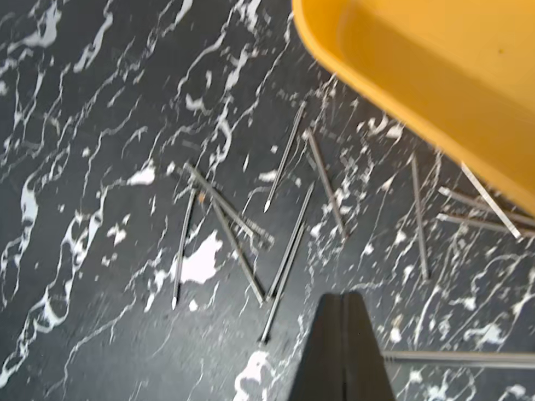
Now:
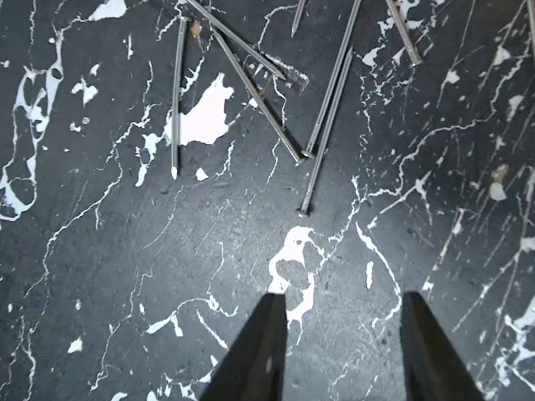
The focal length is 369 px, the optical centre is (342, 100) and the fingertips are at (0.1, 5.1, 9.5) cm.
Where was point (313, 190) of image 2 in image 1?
[271, 324]
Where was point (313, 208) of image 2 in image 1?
[270, 338]
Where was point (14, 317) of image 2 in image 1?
out of view
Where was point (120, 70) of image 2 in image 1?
[144, 221]
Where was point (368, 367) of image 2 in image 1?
out of view
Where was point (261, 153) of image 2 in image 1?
[237, 293]
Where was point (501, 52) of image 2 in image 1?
[399, 235]
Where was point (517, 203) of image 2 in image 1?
[408, 344]
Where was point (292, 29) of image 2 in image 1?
[266, 205]
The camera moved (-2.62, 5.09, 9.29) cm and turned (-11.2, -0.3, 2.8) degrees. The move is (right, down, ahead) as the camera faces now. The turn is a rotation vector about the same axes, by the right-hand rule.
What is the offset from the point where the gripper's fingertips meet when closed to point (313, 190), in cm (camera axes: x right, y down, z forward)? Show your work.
In image 1: (271, 324)
Lens distortion: small, but non-square pixels can throw off triangulation
Depth by eye ≈ 17.0 cm
Right of the camera ≈ -1.3 cm
Down from the camera ≈ 3.9 cm
Offset = (right, down, depth) - fingertips = (-1.3, 3.9, 17.0) - (0.1, 5.1, 9.5) = (-1.4, -1.2, 7.5) cm
Would the fingertips close on that exact spot? no
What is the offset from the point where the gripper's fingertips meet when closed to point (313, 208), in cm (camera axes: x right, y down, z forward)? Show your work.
In image 1: (270, 338)
Lens distortion: small, but non-square pixels can throw off triangulation
Depth by eye ≈ 17.0 cm
Right of the camera ≈ -1.3 cm
Down from the camera ≈ 4.7 cm
Offset = (right, down, depth) - fingertips = (-1.3, 4.7, 17.0) - (0.1, 5.1, 9.5) = (-1.4, -0.4, 7.5) cm
Would the fingertips close on that exact spot? no
